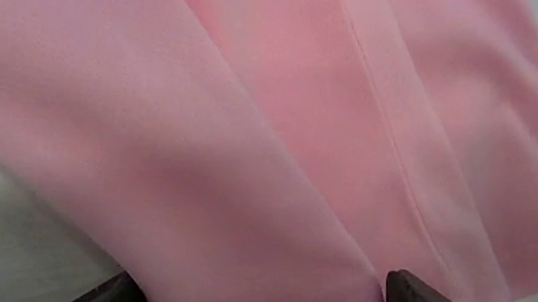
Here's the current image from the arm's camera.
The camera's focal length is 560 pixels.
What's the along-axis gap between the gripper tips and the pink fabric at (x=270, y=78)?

57 millimeters

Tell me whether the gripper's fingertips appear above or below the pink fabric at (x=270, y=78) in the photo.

below

